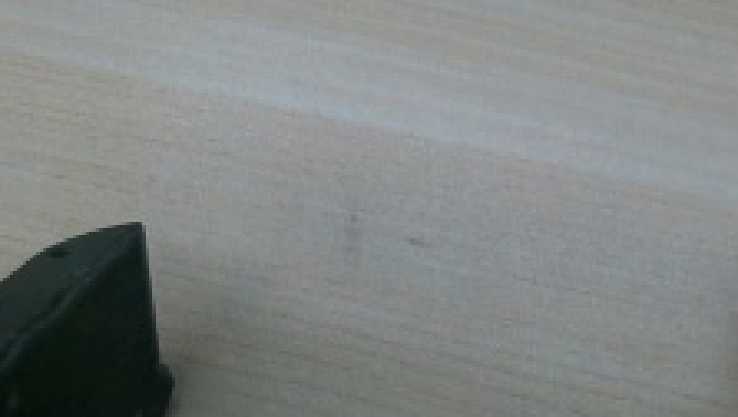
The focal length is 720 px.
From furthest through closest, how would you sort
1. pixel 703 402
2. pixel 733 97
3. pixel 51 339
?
pixel 733 97, pixel 703 402, pixel 51 339

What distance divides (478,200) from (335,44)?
0.126ft

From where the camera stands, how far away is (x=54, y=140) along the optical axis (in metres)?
0.120

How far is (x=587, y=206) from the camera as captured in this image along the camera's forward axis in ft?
0.354

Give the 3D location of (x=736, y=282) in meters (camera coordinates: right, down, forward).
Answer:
(0.053, 0.011, 0.101)

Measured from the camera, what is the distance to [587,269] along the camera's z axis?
4.06 inches

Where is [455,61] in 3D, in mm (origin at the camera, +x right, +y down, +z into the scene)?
(15, -25, 122)

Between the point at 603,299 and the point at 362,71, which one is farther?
the point at 362,71

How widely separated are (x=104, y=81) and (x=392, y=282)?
61 millimetres

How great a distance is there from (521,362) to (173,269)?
0.052 metres

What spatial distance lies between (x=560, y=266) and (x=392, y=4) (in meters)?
0.056

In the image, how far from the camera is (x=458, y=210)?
0.358ft

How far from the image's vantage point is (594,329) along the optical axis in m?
0.099

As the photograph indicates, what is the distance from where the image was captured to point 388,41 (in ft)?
0.410

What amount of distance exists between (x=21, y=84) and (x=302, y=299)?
2.51 inches

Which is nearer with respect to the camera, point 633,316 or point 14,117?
point 633,316

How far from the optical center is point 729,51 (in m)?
0.119

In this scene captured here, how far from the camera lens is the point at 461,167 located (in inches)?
4.43

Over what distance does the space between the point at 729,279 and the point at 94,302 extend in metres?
0.084

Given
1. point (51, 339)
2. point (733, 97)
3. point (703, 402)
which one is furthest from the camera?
point (733, 97)

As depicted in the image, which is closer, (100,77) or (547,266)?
(547,266)

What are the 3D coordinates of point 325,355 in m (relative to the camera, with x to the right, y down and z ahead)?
(-0.006, 0.020, 0.100)

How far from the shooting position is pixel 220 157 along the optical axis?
11.6 cm
